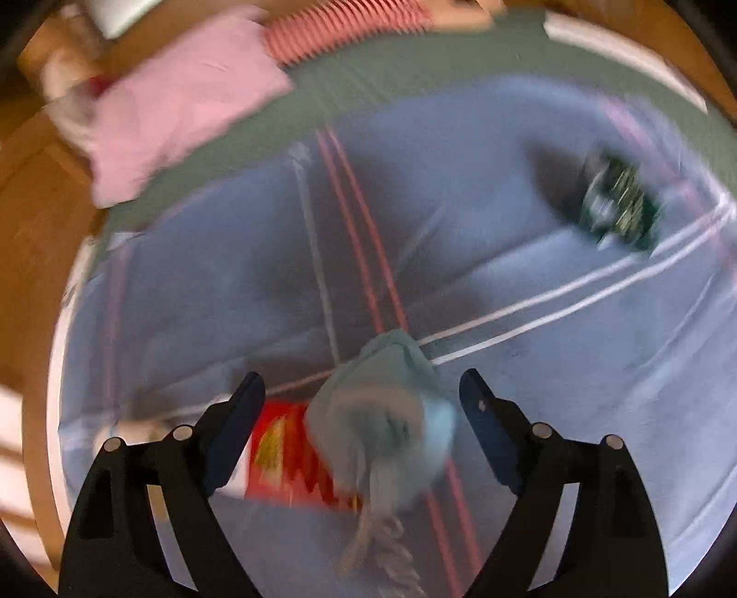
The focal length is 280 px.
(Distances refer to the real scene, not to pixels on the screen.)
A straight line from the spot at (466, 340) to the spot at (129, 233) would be 19 inches long.
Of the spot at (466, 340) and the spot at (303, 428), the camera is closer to the spot at (303, 428).
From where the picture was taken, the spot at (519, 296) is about 6 inches away.
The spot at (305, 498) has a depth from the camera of 4 inches.
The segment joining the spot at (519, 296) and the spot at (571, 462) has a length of 4 inches.
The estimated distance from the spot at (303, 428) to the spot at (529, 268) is 6 inches.
